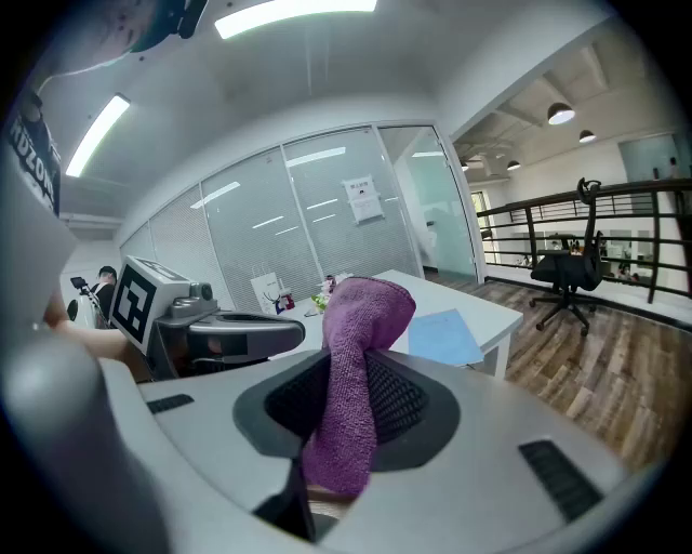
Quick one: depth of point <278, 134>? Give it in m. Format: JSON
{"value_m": 1.58}
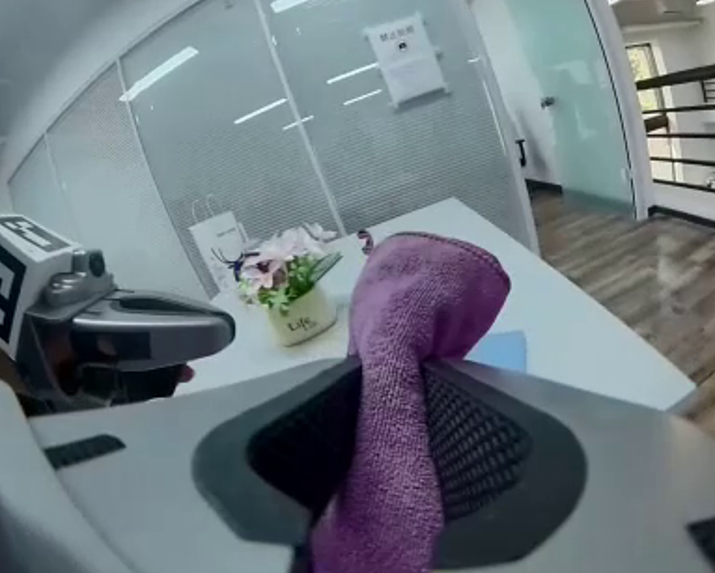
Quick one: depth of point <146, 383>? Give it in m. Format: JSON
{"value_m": 0.20}
